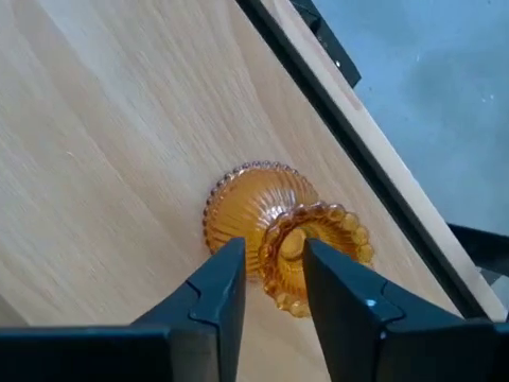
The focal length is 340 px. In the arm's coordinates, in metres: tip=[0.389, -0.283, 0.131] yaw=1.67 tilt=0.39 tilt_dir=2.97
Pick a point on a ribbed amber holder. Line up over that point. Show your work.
Ribbed amber holder: at (265, 208)
Spot straight below the gripper: (265, 238)
Error right in the image ≈ 0.003 m
Error up in the image ≈ 0.012 m
Image right, in the arm's axes = (cos(yaw), sin(yaw)) = (cos(1.67), sin(1.67)) = (-0.099, 0.995)
Image up, in the arm's axes = (-sin(yaw), cos(yaw)) = (-0.995, -0.099)
Move = error right × image right + error up × image up = 0.003 × (-0.099, 0.995) + 0.012 × (-0.995, -0.099) = (-0.012, 0.002) m
New position = tip + move = (0.389, -0.283) + (-0.012, 0.002) = (0.377, -0.281) m
Length of the move = √((-0.012)² + 0.002²) = 0.012 m
Already lined up (within 0.02 m)? 0.012 < 0.02, so yes
